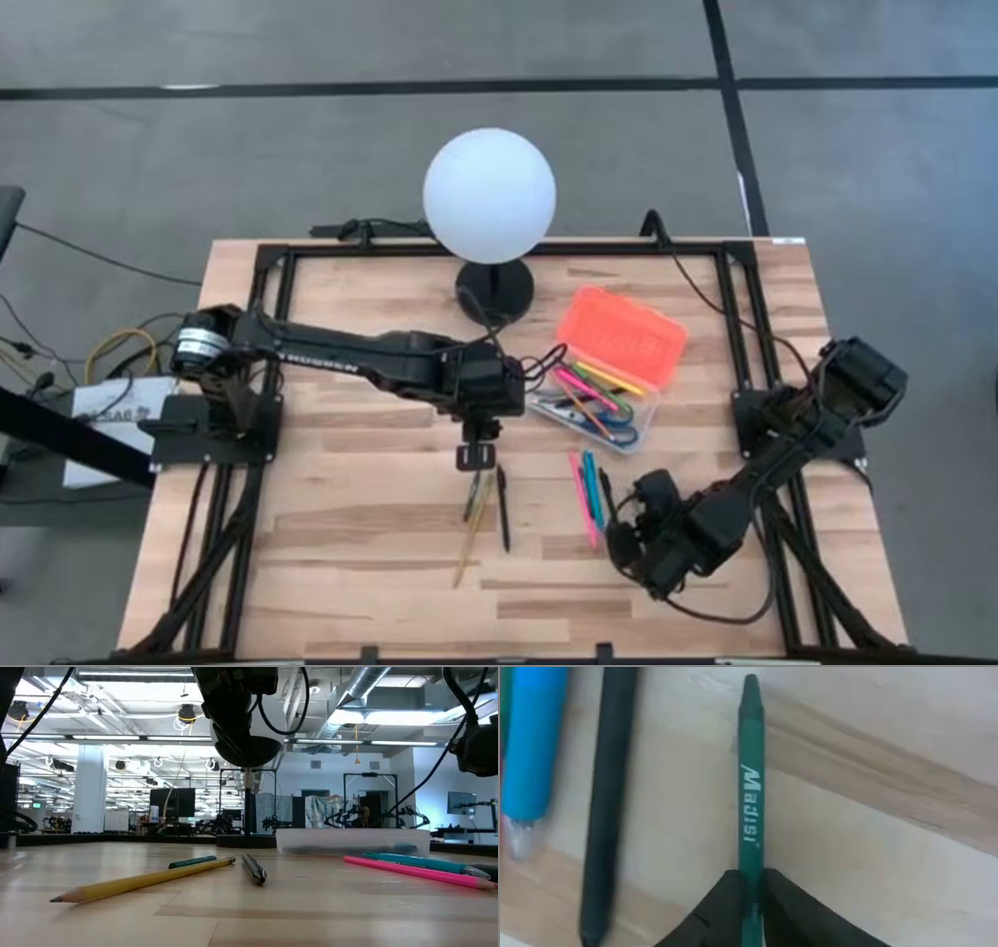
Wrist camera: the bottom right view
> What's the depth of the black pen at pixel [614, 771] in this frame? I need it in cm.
Maybe 9.9 centimetres.
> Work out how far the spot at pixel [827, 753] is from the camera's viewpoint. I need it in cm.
That's 10.4 centimetres.
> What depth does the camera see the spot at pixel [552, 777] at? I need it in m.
About 0.102 metres from the camera.
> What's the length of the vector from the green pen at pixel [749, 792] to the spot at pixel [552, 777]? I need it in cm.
Estimated: 6.3 centimetres.
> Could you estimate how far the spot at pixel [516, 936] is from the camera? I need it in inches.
Around 4.3 inches.
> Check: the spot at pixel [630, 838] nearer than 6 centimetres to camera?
No.
